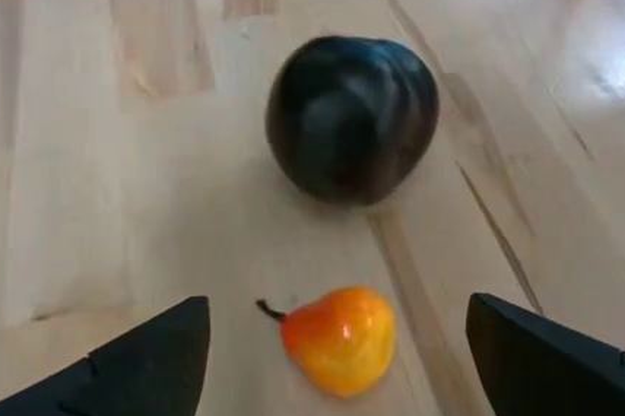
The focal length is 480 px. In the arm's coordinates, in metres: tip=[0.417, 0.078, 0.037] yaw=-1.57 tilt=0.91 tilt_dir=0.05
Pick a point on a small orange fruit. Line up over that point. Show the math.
Small orange fruit: at (339, 330)
Going straight down, the gripper lands at: (347, 357)
Gap right in the picture: about -0.002 m
Gap up in the picture: about 0.006 m
Picture right, in the arm's axes = (cos(yaw), sin(yaw)) = (cos(-1.57), sin(-1.57)) = (0.001, -1.000)
Picture up, in the arm's axes = (-sin(yaw), cos(yaw)) = (1.000, 0.001)
Move = gap right * picture right + gap up * picture up = -0.002 * (0.001, -1.000) + 0.006 * (1.000, 0.001) = (0.006, 0.002) m
Goal = tip + move = (0.417, 0.078) + (0.006, 0.002) = (0.423, 0.080) m
Distance to move = sqrt(0.006^2 + 0.002^2) = 0.006 m
Lined up before the move (within 0.02 m)? 0.006 < 0.02, so yes
